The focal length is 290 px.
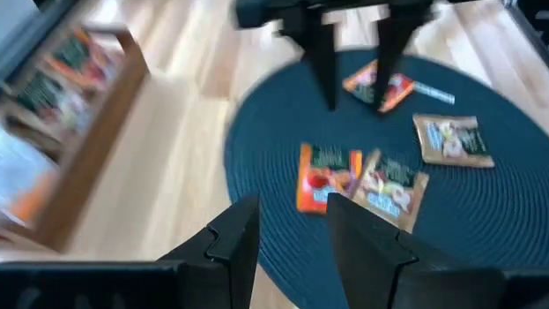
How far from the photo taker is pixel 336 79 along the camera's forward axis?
24.6cm

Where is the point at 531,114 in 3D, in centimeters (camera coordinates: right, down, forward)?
(32.6, -5.1, 35.9)

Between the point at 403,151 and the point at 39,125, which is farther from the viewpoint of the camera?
the point at 403,151

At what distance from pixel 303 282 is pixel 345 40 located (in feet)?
1.160

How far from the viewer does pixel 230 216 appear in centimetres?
8.1

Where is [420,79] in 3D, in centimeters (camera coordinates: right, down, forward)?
(20.0, -10.3, 39.0)

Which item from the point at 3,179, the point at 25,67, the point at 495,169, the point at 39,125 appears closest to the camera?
the point at 3,179

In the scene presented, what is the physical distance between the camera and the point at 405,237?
0.070 metres

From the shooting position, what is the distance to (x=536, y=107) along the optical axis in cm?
36.7

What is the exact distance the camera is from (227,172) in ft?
0.986

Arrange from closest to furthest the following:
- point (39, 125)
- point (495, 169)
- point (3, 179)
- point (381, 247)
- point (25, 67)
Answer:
point (381, 247) → point (3, 179) → point (39, 125) → point (495, 169) → point (25, 67)

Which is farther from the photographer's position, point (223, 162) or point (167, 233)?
point (223, 162)

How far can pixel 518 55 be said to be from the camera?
427 millimetres

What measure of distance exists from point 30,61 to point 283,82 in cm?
34.5

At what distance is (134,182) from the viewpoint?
0.958 feet

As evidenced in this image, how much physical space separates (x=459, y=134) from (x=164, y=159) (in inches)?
13.36

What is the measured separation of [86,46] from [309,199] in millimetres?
306

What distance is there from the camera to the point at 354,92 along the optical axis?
1.214 feet

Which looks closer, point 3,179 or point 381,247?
point 381,247

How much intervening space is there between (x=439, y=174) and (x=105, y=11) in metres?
0.542

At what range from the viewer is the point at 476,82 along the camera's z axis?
0.390 metres

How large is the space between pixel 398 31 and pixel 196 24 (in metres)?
0.352

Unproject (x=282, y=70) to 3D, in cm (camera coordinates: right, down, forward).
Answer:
(1.1, -11.5, 39.2)
